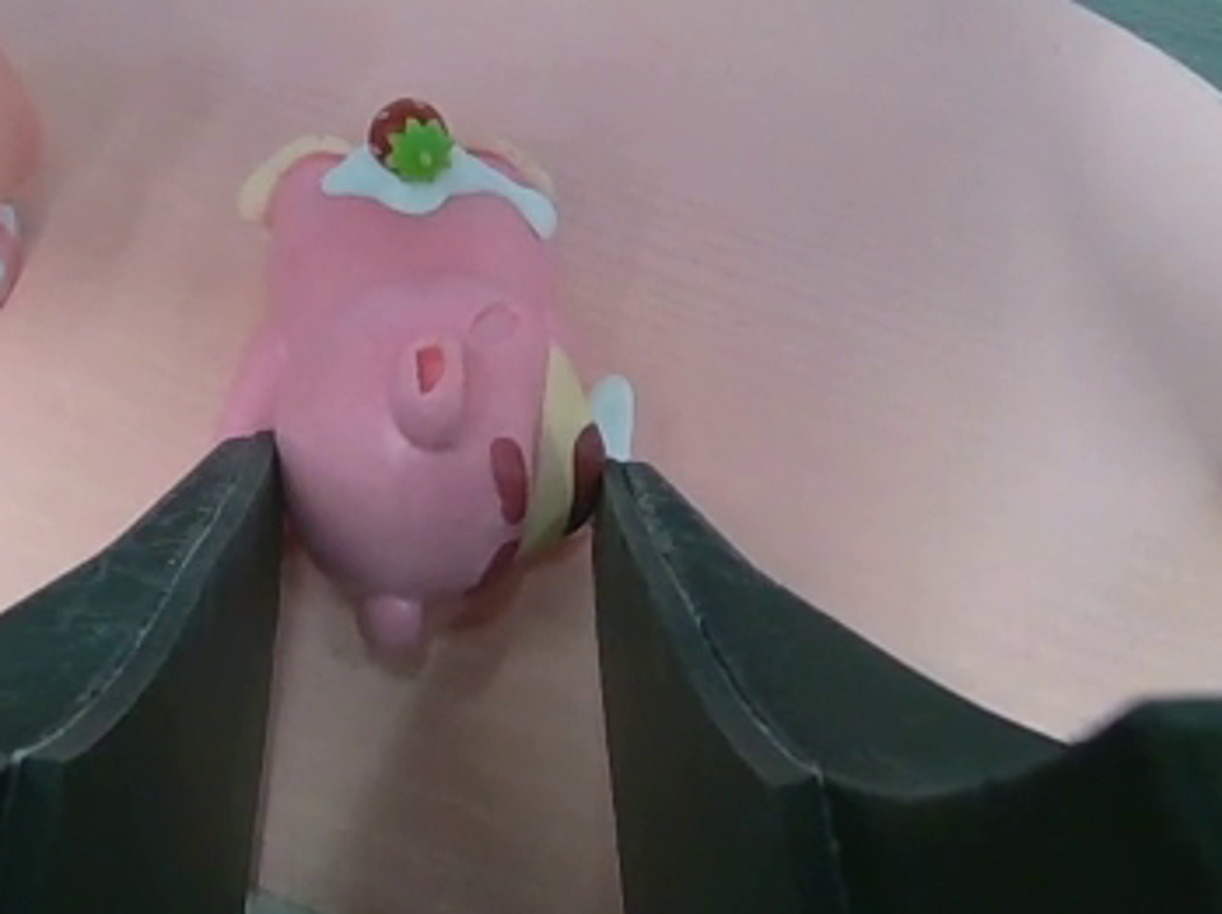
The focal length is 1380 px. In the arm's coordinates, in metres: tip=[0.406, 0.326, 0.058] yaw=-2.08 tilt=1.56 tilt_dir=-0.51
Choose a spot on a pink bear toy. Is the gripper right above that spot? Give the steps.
Pink bear toy: pixel (407, 372)
Going straight down, the gripper lands at: (431, 500)
Gap right in the image ≈ -0.003 m
Gap up in the image ≈ -0.002 m
Image right, in the arm's axes = (cos(yaw), sin(yaw)) = (cos(-2.08), sin(-2.08)) = (-0.487, -0.873)
Image up, in the arm's axes = (-sin(yaw), cos(yaw)) = (0.873, -0.487)
Move = gap right * image right + gap up * image up = -0.003 * (-0.487, -0.873) + (-0.002) * (0.873, -0.487) = (0.000, 0.004) m
Goal = tip + move = (0.406, 0.326) + (0.000, 0.004) = (0.406, 0.330) m
Distance to move = sqrt(0.000^2 + 0.004^2) = 0.004 m
Lined up (within 0.02 m)? 0.004 < 0.02, so yes
